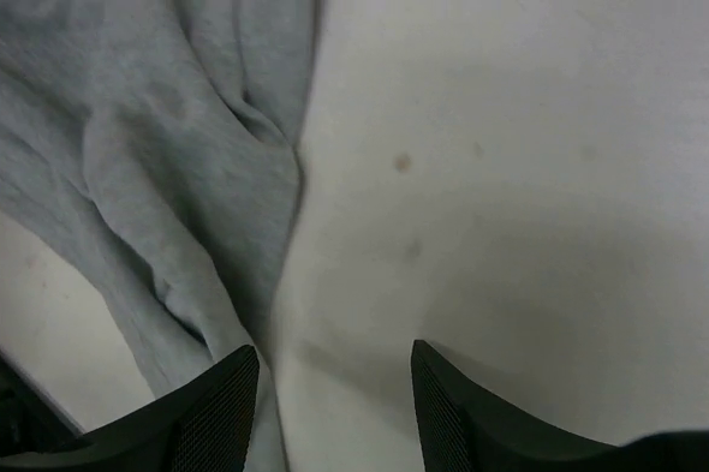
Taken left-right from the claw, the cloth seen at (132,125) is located seventy-nine millimetres to the left.
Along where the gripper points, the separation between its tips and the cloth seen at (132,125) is eighty-six millimetres.
